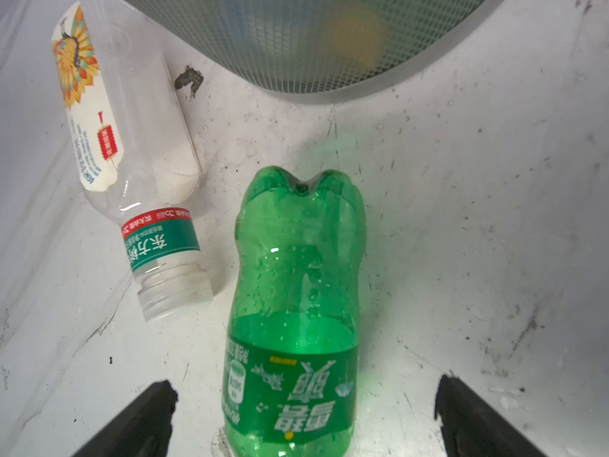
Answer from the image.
The green bottle is the goal: which vertical direction on screen gets the bin at (295, 29) there?
Answer:
Down
When the sunflower label is the comparison point, does the green bottle sit closer to the camera or farther from it?
Answer:
Closer
If the robot picked up the bin at (295, 29) and set it down at the sunflower label, would the object move farther from the camera or closer to the camera?
Answer:
Farther
To bring the green bottle to the sunflower label, is the motion to the right or to the left in the image?
Answer:
Left
Measured from the sunflower label, is the green bottle up or down in the camera frame?
Answer:
Down
Compared with the bin at (295, 29), which side is the sunflower label on in the image, left or right?
Answer:
Left
